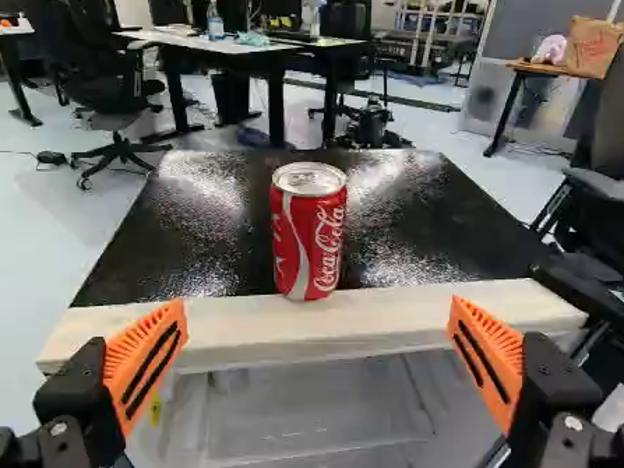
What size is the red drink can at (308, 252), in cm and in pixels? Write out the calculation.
Physical size ≈ 11.2 cm
Opposite edges: (308, 162), (308, 301)
Apparent size = 301 - 162 = 139 px
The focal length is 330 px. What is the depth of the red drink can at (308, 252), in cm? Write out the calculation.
Depth = focal length × physical size / apparent size = 330 × 11.2 / 139 = 26.6 cm
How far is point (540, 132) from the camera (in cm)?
300.4
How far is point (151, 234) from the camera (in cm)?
34.3
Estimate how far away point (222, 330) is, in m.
0.250
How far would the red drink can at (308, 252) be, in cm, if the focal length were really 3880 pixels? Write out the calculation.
Depth = focal length × physical size / apparent size = 3880 × 11.2 / 139 = 312.6 cm
